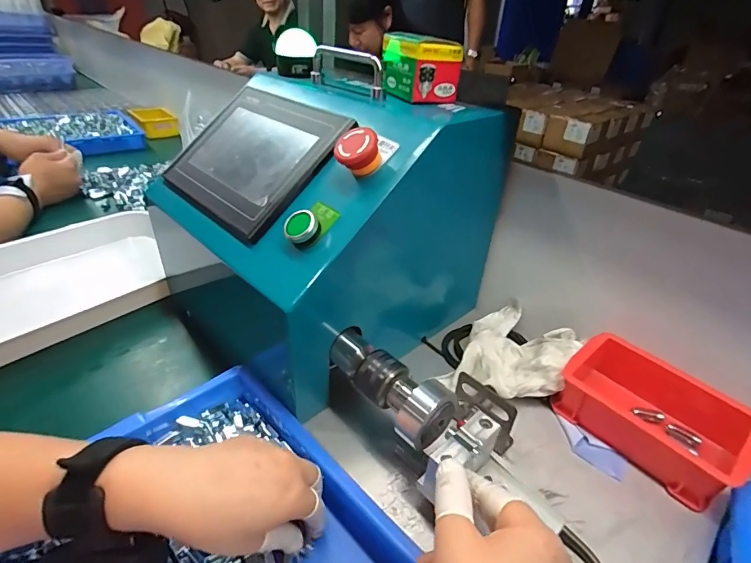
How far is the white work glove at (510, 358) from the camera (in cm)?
46.7
